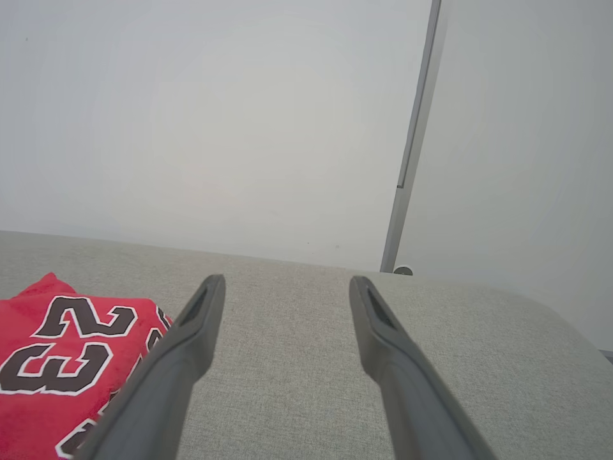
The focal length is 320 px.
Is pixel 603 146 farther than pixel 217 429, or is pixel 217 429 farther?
pixel 603 146

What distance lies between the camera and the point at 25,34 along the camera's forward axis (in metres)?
0.558

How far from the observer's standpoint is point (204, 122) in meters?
0.610

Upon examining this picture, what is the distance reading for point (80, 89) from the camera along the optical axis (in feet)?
1.949

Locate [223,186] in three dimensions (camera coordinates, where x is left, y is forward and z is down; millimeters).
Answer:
(176, 659, -91)

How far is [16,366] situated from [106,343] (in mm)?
64

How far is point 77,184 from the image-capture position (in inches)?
26.48

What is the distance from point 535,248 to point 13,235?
0.999 m

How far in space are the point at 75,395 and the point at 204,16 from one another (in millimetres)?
601

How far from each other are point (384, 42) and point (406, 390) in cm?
60.7

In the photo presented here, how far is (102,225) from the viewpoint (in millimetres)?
710

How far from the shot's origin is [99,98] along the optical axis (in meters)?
0.599

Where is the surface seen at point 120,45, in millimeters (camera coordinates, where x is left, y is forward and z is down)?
(353, 561, -351)

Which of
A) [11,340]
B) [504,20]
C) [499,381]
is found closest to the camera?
[11,340]

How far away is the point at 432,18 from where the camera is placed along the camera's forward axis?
1.749ft

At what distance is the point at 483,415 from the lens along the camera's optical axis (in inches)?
10.29

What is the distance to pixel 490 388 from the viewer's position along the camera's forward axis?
0.952 feet

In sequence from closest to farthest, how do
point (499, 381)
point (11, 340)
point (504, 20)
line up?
point (11, 340) → point (499, 381) → point (504, 20)

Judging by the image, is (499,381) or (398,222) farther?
(398,222)

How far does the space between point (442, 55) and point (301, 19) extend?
252 mm

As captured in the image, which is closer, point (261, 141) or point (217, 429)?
point (217, 429)

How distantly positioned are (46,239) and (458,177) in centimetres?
75.4

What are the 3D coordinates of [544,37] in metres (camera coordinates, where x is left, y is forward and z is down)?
(-0.398, 0.533, -0.323)
